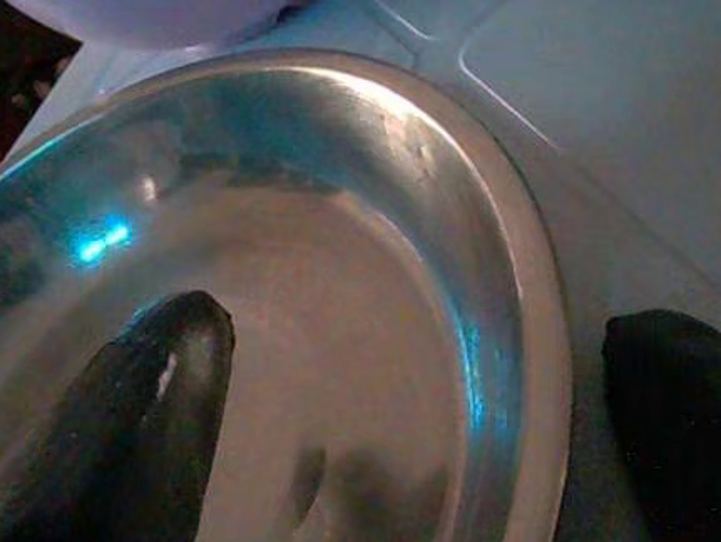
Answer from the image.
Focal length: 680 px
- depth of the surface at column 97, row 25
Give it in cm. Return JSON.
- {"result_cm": 18.5}
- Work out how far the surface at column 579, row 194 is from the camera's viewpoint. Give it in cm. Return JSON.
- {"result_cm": 12.2}
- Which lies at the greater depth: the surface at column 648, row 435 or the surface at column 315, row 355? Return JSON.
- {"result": "surface at column 315, row 355"}
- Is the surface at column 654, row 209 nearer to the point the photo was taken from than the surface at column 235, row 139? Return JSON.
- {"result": true}
